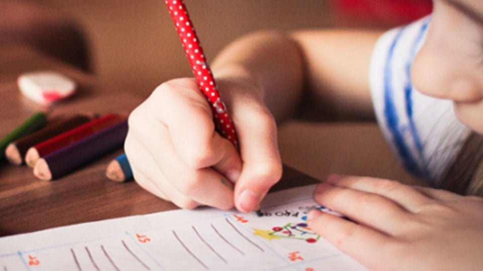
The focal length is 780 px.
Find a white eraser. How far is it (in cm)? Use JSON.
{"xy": [46, 86], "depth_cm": 60.4}
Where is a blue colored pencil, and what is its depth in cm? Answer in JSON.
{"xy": [119, 169], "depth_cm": 45.8}
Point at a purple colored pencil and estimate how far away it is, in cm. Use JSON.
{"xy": [81, 152], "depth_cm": 47.8}
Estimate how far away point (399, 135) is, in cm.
59.7
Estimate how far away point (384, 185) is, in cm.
43.4
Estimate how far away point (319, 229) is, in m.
0.410
